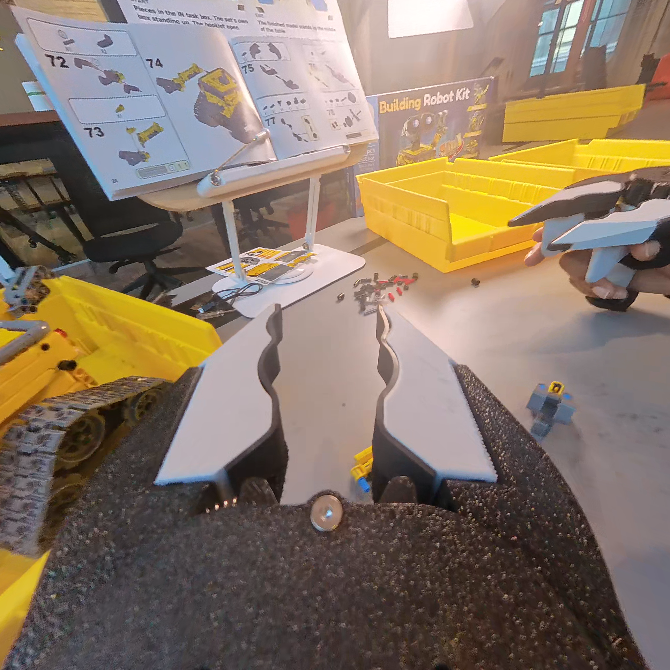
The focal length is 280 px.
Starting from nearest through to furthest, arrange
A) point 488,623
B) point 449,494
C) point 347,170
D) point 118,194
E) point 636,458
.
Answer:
point 488,623 → point 449,494 → point 636,458 → point 118,194 → point 347,170

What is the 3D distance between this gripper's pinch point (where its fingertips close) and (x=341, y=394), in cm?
12.8

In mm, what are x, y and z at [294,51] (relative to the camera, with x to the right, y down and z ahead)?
(-50, -352, 349)

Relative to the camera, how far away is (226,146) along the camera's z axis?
299mm

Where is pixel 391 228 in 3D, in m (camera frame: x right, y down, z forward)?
(0.102, -0.192, 0.507)

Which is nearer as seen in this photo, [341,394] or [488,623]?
[488,623]

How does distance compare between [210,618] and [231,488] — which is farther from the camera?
[231,488]

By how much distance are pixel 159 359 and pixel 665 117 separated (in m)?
1.536

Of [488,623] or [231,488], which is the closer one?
[488,623]

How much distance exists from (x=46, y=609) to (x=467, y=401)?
94 millimetres

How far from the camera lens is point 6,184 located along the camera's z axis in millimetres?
2908

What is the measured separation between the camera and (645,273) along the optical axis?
0.264 m

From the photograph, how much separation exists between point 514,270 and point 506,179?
7.88 inches

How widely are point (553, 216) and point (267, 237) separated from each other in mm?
2567

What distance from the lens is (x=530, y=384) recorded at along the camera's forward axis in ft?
0.800

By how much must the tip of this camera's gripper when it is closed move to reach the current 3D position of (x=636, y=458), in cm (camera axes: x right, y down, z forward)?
(20.1, 9.7, 3.5)

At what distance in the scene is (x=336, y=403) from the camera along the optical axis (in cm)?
25.3

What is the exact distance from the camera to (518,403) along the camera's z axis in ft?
0.757

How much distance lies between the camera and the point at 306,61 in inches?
14.06

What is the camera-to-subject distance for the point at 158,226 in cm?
180.5

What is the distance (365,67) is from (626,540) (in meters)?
0.775

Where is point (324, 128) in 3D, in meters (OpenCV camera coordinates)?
(-0.014, -0.273, 0.371)

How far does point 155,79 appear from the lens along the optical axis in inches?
10.39

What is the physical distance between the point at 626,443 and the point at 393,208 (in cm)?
41.4

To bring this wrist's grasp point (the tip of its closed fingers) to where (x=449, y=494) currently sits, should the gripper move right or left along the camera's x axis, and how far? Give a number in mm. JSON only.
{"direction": "right", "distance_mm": 25}

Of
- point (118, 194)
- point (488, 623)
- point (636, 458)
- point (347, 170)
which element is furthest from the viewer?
point (347, 170)

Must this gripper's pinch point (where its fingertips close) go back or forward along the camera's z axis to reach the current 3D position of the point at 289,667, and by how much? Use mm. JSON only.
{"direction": "back", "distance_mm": 116}
